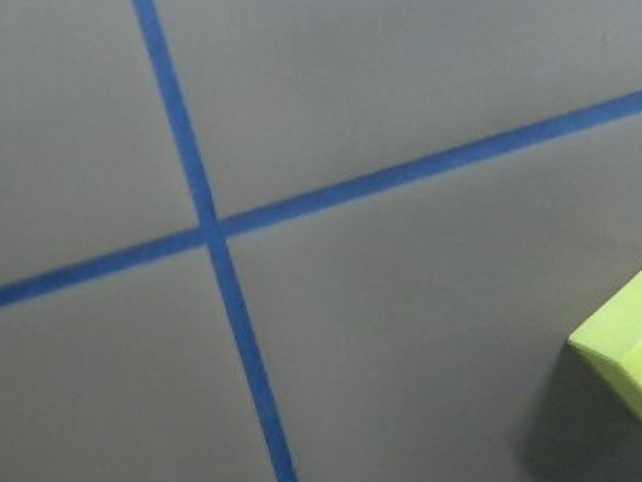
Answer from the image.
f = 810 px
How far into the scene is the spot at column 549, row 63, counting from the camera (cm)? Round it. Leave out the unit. 40
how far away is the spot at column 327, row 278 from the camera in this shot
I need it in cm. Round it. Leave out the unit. 39
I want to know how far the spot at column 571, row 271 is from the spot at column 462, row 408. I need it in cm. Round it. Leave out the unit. 9
